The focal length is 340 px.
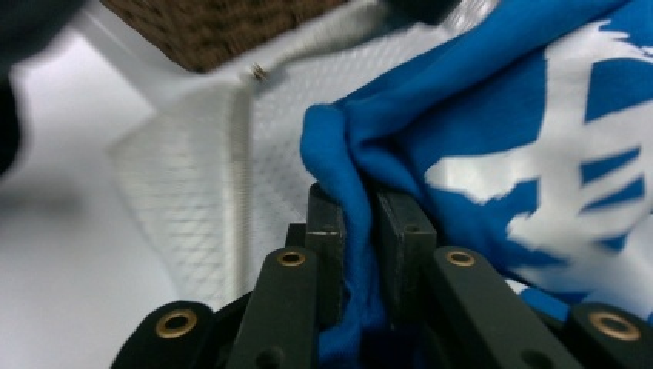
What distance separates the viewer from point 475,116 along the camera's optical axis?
0.081m

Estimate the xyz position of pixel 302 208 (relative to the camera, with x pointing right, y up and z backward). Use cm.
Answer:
(-1.0, -1.1, -15.1)

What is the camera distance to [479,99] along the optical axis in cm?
8.0

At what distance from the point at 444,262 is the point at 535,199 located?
2.8 cm

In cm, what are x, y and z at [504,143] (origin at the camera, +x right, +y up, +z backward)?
(4.2, 0.9, -7.8)

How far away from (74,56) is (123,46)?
3.2cm

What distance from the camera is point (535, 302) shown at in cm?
6.8

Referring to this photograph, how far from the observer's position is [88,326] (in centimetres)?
12.6

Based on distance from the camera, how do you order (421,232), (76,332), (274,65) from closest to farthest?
(421,232)
(76,332)
(274,65)

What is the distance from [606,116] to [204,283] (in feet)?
0.447

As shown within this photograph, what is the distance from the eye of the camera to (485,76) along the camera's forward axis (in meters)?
0.076

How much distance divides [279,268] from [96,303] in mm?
108

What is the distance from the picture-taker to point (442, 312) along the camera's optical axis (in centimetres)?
6.4

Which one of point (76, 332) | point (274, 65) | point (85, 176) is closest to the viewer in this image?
point (76, 332)

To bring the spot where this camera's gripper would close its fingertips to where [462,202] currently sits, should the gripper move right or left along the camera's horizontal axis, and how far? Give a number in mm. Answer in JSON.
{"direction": "right", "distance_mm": 25}

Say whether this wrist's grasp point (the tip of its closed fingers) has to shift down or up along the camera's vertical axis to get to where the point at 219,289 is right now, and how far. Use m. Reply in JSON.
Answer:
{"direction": "down", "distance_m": 0.035}

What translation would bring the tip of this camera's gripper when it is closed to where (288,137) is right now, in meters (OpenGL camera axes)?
(-0.028, 0.031, -0.063)

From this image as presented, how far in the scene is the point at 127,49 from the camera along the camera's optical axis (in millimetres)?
231

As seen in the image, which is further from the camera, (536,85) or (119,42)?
(119,42)

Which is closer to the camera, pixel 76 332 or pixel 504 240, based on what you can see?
pixel 504 240

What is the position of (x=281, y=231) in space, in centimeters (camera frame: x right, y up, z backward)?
(-1.9, -2.0, -14.5)

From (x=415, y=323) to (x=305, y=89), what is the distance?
0.156 meters

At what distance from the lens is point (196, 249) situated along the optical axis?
0.142m

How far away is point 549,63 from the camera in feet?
0.232

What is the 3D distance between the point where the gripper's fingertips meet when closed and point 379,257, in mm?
31

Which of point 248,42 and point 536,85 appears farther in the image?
point 248,42

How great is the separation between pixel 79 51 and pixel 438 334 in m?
0.282
